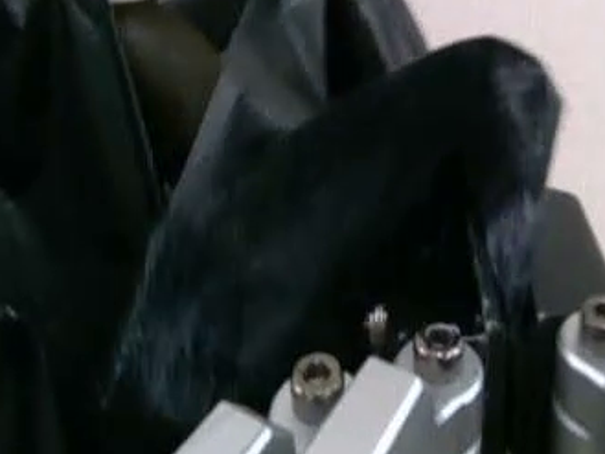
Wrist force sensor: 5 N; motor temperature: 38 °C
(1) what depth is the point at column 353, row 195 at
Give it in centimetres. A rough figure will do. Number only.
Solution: 11
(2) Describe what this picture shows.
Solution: A close-up of dark, shiny, folded material behind some silver metal parts fitted with bolts, with a pale surface in the top right corner.
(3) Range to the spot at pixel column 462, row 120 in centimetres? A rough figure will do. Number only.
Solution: 10
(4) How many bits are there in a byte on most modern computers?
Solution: Eight bits
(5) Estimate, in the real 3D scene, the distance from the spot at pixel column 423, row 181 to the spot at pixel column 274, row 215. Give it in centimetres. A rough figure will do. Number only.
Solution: 3
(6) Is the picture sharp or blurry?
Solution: Somewhat blurry
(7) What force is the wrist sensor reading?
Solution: The wrist force sensor is reading 5 N.
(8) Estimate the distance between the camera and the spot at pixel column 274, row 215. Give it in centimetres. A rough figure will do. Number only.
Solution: 11
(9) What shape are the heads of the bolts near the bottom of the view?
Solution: Round, with a recessed socket
